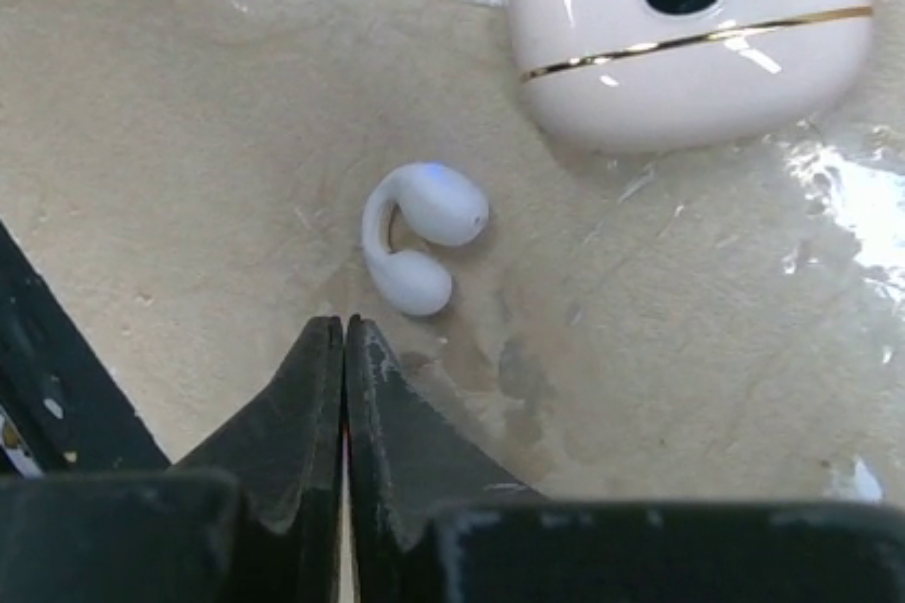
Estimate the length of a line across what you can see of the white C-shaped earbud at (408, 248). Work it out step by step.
True span ≈ 2.7 cm
Edges: (385, 297), (448, 168)
Span in the image = √((448 − 385)² + (297 − 168)²) = 144 px
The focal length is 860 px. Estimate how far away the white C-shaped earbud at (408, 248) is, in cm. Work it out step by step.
Depth = focal length × true span / span in the image = 860 × 2.7 / 144 = 16.1 cm
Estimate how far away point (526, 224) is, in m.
0.16
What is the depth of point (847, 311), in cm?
14.4
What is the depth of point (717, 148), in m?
0.15
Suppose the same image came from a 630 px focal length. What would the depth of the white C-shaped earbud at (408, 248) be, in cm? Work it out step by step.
Depth = focal length × true span / span in the image = 630 × 2.7 / 144 = 11.8 cm
